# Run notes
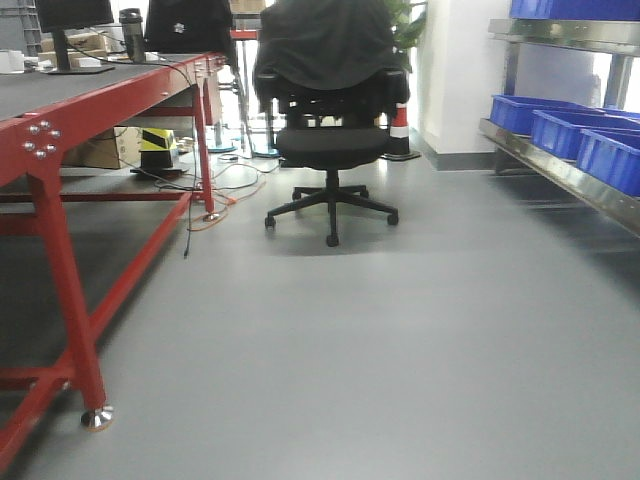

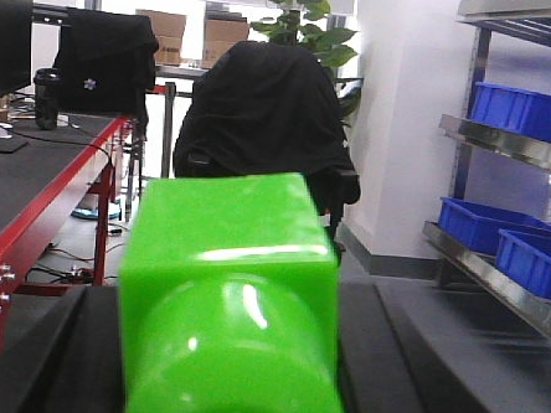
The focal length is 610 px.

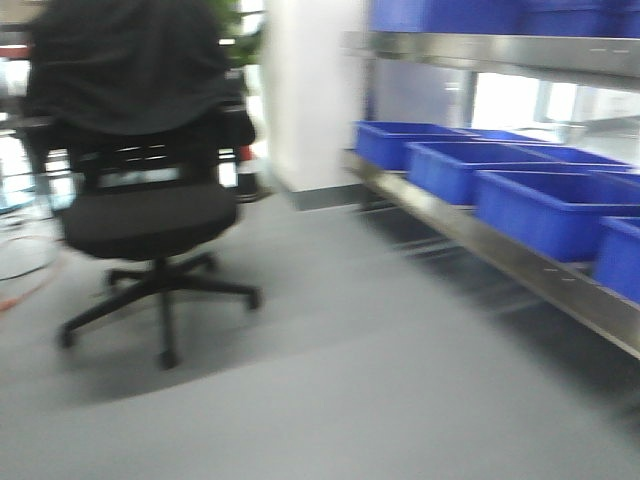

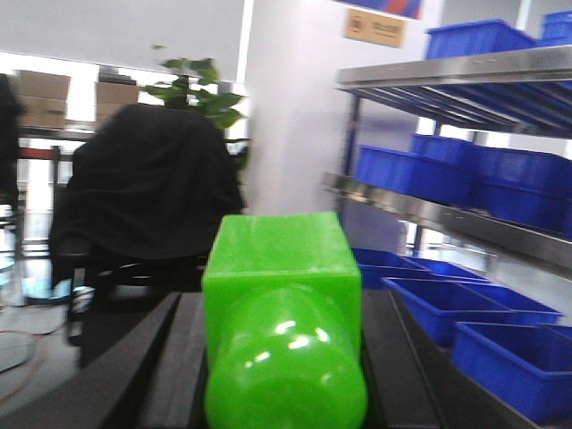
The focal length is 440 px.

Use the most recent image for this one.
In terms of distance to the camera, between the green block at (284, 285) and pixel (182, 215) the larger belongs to pixel (182, 215).
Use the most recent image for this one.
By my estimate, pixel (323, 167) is 2.34 m from the camera.
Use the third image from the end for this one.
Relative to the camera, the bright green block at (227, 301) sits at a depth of 0.08 m.
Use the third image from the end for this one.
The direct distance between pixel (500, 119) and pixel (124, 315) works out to 2.55 m.
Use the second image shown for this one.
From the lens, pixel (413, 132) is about 2.97 m away.
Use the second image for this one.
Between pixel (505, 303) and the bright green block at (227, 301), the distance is 2.46 m.
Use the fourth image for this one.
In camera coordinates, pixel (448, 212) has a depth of 1.59 m.
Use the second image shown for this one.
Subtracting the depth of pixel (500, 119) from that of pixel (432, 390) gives -2.36 m.
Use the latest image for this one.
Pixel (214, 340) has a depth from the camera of 0.09 m.
